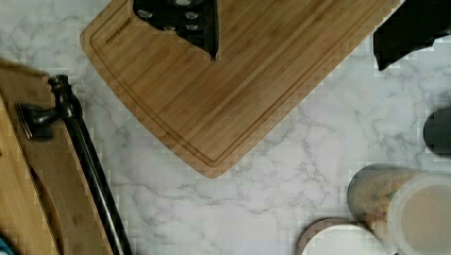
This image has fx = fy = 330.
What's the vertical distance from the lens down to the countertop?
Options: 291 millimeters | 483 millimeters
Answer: 483 millimeters
